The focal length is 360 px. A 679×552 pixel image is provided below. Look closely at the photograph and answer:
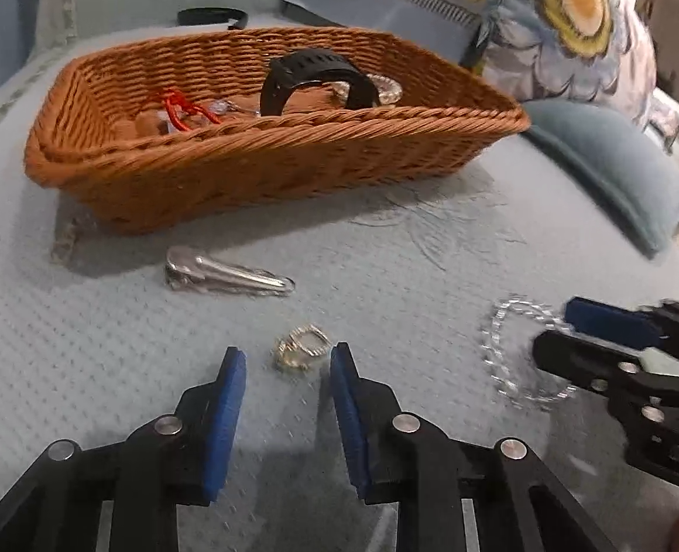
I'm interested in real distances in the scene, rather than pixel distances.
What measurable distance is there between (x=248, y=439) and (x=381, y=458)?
57 mm

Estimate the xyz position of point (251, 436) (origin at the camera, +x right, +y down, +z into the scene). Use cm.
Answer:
(-2.8, 5.4, 10.9)

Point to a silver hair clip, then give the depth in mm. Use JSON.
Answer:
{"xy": [224, 274], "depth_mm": 145}

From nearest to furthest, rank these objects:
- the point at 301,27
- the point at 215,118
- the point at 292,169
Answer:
the point at 292,169 → the point at 215,118 → the point at 301,27

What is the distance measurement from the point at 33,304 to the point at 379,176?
201mm

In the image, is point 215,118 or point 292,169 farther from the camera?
point 215,118

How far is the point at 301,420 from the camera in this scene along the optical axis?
116 millimetres

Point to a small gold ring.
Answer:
[302,346]

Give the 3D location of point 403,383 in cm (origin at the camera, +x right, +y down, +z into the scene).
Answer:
(2.5, 4.0, 13.2)

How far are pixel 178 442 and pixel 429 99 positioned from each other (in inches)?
11.47

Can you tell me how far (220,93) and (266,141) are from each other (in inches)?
6.84

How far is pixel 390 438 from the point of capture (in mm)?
76

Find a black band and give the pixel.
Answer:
[209, 17]

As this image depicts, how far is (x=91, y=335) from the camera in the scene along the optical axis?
11.8 centimetres

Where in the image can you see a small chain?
(65, 238)

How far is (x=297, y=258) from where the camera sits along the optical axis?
165 mm

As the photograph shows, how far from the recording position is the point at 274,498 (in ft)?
0.318

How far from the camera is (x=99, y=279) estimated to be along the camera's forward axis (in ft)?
0.448

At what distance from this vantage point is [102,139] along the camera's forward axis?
17.5 cm

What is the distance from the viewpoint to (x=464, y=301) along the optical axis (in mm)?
165

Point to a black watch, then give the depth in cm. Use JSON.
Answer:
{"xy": [318, 77], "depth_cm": 15.0}

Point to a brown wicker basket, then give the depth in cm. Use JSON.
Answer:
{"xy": [265, 174], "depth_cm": 15.6}

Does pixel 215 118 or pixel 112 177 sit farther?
pixel 215 118
